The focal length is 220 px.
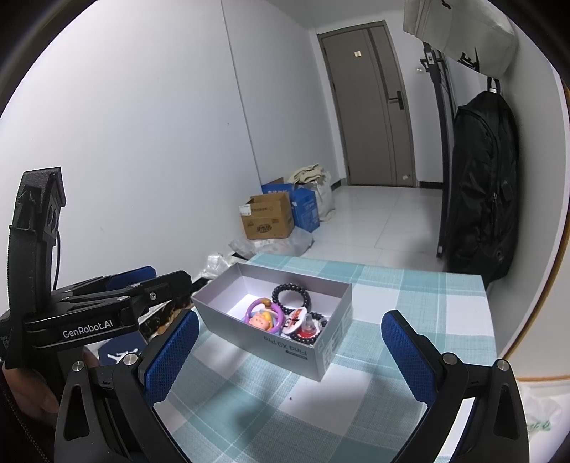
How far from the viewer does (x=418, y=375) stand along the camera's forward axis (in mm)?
62

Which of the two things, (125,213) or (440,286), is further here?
(125,213)

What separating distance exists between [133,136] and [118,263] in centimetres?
56.3

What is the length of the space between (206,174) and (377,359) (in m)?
1.15

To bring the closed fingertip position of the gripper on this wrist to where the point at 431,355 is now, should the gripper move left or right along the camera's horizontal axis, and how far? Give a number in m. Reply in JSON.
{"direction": "right", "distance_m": 0.052}

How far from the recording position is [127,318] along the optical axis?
88 millimetres

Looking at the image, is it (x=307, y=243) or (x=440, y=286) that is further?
(x=307, y=243)

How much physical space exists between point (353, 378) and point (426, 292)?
17.0 cm

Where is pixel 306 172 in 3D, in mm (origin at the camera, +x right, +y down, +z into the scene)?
(105, -523, 1469)

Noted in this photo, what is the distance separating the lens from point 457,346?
0.17 m

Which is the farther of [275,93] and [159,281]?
[275,93]

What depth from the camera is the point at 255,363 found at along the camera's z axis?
0.23 meters

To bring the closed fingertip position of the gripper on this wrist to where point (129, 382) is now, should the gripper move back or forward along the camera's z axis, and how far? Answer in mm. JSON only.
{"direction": "back", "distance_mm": 83}

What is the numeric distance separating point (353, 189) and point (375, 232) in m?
1.17

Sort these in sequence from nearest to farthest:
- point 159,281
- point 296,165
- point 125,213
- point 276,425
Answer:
point 159,281 → point 276,425 → point 125,213 → point 296,165

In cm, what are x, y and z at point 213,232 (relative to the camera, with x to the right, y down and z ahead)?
(-43.2, -8.3, 117.2)

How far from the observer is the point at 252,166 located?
1345 millimetres

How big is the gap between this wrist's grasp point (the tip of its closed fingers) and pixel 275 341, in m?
0.09

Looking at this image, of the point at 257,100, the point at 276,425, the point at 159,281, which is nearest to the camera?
the point at 159,281

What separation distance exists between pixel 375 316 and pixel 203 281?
102.9cm

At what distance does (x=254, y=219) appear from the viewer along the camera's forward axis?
4.020ft

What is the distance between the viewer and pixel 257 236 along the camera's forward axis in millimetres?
1267

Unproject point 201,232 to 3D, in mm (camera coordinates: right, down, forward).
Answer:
(-480, -77, 1102)

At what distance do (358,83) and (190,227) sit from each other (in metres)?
2.25

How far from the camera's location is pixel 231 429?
15.3cm

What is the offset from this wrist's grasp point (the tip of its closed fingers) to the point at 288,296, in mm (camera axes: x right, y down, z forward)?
(-4, 31, 171)

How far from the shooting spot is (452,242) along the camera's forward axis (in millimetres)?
428
